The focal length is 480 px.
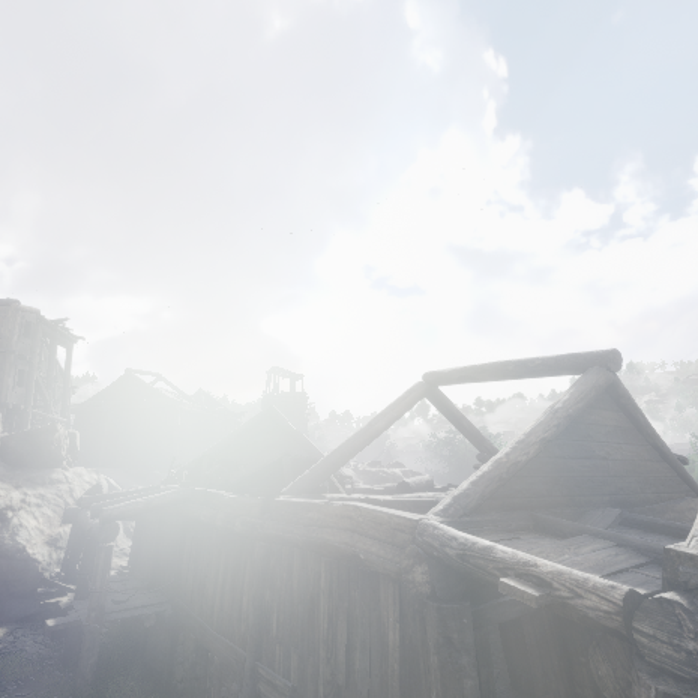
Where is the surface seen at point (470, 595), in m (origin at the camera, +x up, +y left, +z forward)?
(-3.15, -1.51, 6.54)

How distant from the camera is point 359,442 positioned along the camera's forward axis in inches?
461

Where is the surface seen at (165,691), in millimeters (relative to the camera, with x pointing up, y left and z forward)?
(-8793, 4790, 12305)

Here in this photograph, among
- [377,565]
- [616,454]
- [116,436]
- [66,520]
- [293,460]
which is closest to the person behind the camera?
[377,565]

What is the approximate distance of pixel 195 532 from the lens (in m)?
12.8

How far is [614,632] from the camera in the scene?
4.58 m

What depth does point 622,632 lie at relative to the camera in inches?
178

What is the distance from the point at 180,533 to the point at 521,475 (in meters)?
9.66

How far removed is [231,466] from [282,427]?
487cm

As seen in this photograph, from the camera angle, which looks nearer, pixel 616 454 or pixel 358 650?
pixel 358 650

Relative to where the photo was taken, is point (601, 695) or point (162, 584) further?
point (162, 584)

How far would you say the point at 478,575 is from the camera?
5.64 meters

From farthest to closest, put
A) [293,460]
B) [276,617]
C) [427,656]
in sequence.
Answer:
1. [293,460]
2. [276,617]
3. [427,656]

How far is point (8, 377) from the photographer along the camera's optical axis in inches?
936

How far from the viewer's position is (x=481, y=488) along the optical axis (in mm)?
7188

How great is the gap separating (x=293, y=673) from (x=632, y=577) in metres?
5.63

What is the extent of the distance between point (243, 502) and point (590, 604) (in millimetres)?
7730

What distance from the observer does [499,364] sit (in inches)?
451

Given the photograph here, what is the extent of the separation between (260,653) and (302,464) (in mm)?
4217

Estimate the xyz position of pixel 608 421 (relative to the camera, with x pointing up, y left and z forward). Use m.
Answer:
(-1.31, -4.77, 9.64)

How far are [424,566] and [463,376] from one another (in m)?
6.75

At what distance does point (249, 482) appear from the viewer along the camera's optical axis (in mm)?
12608

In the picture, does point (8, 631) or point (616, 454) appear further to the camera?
point (8, 631)
